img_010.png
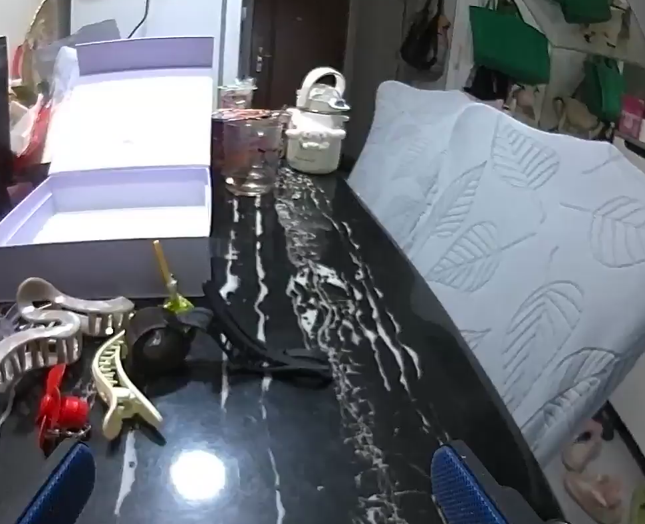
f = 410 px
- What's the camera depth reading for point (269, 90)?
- 3745 mm
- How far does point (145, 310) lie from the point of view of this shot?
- 255 mm
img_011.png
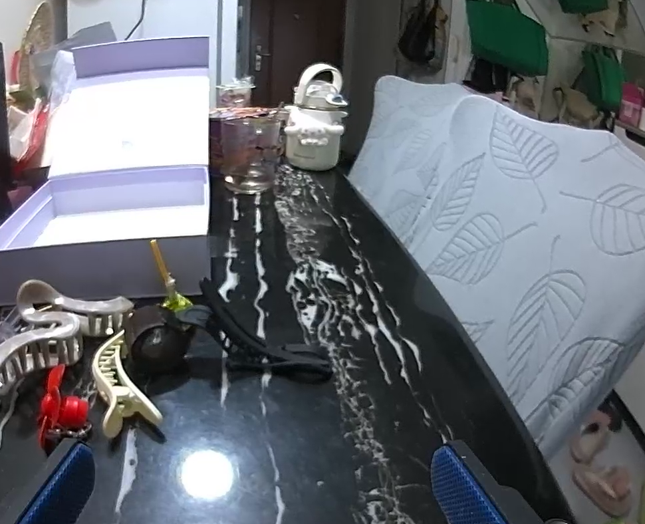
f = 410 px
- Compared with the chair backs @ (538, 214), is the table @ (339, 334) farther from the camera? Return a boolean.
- false
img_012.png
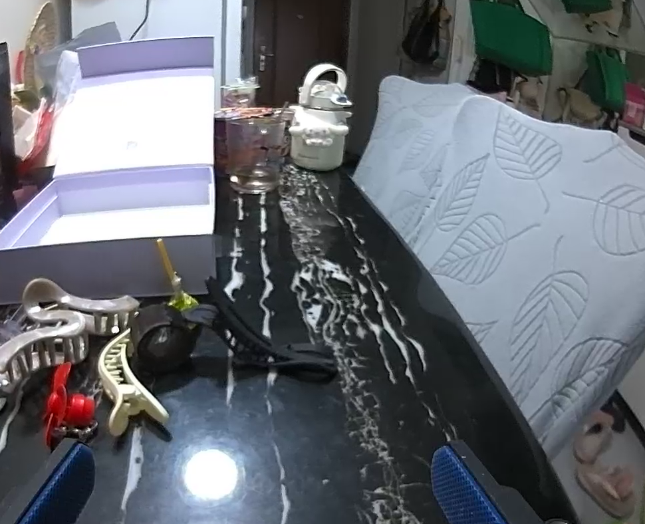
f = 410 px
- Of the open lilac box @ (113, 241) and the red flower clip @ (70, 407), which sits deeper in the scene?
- the open lilac box
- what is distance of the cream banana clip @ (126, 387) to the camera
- 217 mm
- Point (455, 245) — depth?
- 544 mm
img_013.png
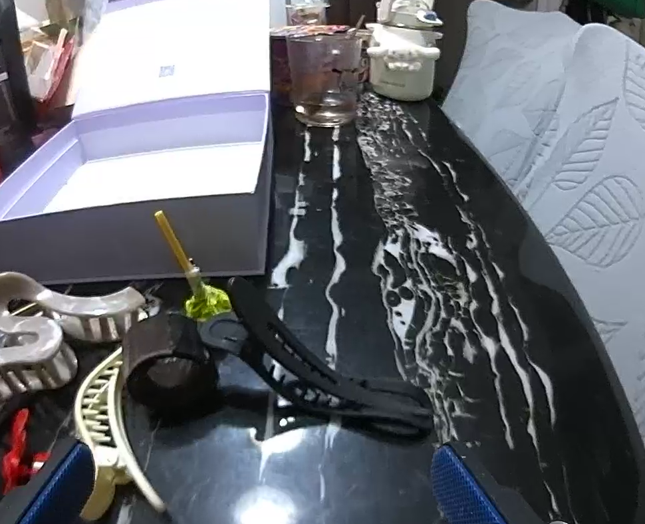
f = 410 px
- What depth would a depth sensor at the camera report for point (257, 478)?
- 152 mm
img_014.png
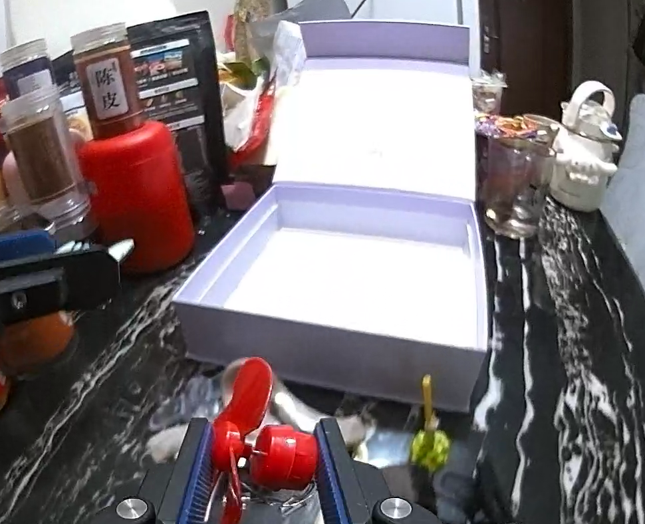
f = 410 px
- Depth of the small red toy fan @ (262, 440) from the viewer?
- 104 mm
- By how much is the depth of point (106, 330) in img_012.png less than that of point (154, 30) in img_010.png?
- 690 mm
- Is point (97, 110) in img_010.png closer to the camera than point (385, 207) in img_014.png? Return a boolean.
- false
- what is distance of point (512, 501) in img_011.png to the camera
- 76 mm
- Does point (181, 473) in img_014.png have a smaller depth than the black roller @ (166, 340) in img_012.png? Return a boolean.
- true
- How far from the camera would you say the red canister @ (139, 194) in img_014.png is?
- 373 mm
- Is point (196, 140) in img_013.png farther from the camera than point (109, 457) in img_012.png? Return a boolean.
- true
